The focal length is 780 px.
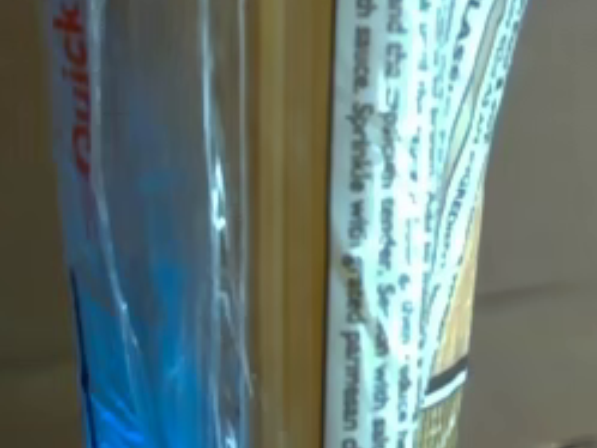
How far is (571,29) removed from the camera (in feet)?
0.588

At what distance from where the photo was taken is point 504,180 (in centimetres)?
18.9

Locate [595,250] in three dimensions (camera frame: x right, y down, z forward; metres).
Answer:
(0.073, 0.007, 0.189)

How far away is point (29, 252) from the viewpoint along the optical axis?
0.207 metres

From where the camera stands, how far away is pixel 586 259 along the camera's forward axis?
190 millimetres

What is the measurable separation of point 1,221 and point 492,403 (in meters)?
0.138

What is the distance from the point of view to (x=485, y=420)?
203 mm

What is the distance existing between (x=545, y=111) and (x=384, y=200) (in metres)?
0.141

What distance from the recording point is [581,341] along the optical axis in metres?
0.195

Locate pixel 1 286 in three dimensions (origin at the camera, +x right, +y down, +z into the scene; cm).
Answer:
(-8.0, 1.7, 21.0)

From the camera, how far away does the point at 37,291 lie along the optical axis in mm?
209

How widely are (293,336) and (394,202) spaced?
1.2 centimetres

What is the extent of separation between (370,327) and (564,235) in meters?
0.147

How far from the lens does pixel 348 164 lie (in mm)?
54

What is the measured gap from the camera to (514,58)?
0.597 feet

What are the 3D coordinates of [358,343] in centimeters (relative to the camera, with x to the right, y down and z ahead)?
(0.4, 0.9, 5.5)
